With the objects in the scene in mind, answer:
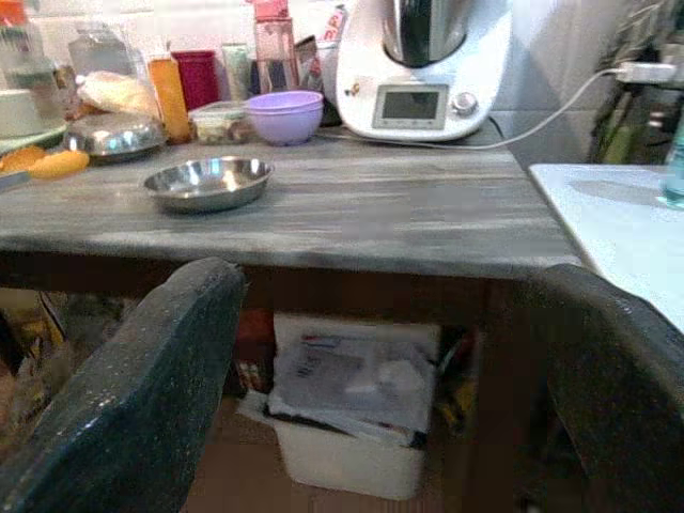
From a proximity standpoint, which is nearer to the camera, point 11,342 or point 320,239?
point 320,239

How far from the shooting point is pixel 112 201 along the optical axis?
21.23 inches

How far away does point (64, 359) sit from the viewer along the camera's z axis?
100.5 cm

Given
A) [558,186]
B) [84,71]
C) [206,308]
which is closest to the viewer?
[206,308]

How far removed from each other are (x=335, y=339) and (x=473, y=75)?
603mm

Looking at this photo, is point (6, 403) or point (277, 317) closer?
point (277, 317)

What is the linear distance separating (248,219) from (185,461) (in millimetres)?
411

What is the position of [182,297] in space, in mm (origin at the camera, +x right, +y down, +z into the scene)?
(-28, 8, 74)

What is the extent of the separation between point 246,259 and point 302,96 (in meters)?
0.50

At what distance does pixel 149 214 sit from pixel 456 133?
47.4 cm

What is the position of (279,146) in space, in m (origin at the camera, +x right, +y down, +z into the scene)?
(-0.114, -0.183, 0.777)

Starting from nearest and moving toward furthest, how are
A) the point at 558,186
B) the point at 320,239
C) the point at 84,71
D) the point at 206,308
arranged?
the point at 206,308, the point at 320,239, the point at 558,186, the point at 84,71

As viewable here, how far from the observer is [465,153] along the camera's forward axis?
0.69m

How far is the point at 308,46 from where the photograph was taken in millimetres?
909

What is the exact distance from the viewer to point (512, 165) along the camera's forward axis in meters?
0.62

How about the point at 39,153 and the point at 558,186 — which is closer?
the point at 558,186

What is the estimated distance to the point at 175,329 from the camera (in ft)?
0.22

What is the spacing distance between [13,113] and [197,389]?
3.344 ft

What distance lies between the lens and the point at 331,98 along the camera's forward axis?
0.95 meters

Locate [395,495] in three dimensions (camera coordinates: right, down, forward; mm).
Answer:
(109, 509, 892)

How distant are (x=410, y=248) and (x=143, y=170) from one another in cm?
48.4

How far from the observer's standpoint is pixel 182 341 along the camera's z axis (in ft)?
0.22

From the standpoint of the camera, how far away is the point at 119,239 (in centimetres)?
43.8
